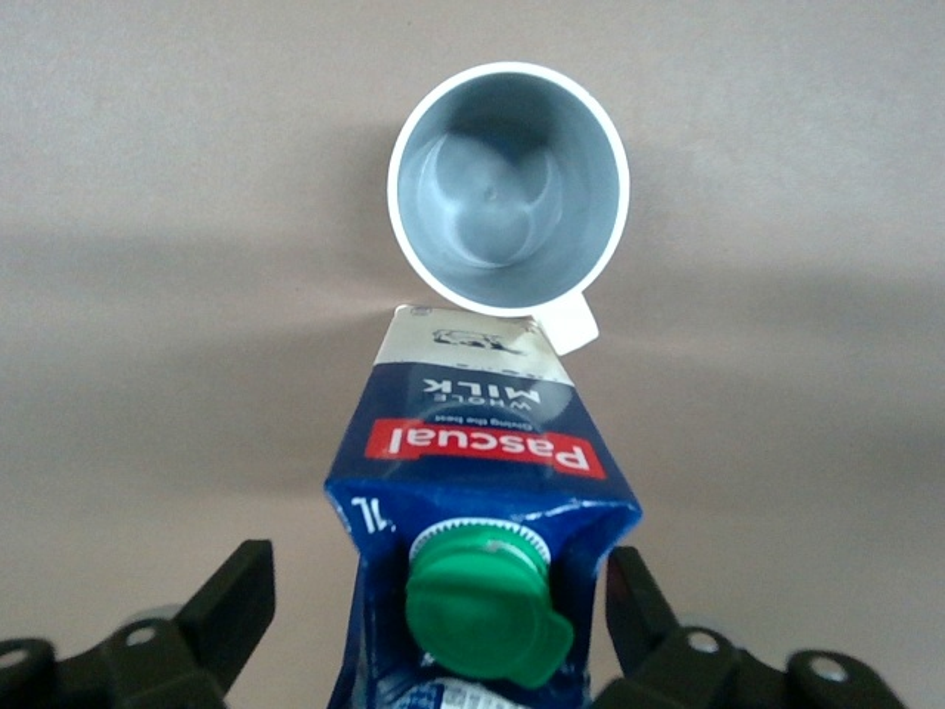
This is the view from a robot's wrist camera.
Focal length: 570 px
Planning a pinch grasp on the green cap: how wide is it (inches)?
Answer: The green cap: about 1.2 in.
Estimate how far from the lens the cup is. (in inches)
Answer: Estimated at 10.8 in.
At what distance from the camera does the green cap appear (inches)?
Answer: 4.6 in or so.
